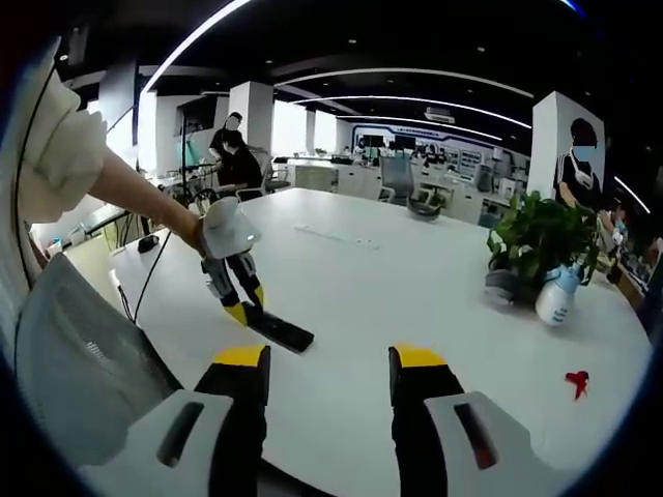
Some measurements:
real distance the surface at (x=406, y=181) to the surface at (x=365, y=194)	0.67 m
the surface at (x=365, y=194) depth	2.82 m
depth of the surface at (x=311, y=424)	0.20 m
